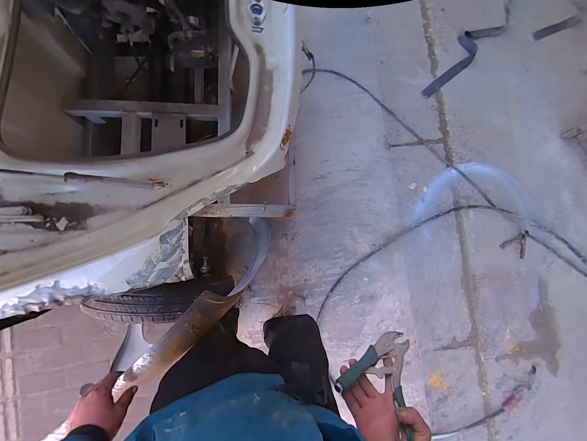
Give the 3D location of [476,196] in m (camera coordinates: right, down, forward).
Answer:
(0.929, -0.119, 1.316)

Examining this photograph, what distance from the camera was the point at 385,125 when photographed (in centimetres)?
131.4

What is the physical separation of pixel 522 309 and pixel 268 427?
5.019 ft

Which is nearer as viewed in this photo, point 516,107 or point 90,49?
point 90,49

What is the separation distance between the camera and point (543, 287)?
4.233 ft

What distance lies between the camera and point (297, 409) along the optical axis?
1.026ft

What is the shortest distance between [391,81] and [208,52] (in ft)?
3.107

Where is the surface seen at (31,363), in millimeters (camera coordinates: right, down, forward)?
(-1237, 675, 1228)

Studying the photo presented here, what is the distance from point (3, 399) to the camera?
1.199 m

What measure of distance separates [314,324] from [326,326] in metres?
0.459

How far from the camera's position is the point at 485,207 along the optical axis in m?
1.304

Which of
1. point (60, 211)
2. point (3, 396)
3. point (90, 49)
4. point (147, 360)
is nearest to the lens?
point (60, 211)

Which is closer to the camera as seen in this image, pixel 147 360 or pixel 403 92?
pixel 147 360

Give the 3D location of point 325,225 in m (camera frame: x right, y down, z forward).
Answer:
(0.160, 0.025, 1.316)

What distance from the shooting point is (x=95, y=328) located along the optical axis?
127.5cm

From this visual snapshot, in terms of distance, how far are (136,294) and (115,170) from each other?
50.0cm

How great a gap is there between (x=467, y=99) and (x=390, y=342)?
4.552ft

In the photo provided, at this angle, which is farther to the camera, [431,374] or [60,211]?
[431,374]

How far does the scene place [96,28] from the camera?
81.7 cm

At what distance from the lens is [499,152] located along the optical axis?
4.446 ft

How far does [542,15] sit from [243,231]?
1943 millimetres

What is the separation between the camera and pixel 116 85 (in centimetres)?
106.8

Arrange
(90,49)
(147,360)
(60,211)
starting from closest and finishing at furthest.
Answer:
(60,211) → (147,360) → (90,49)
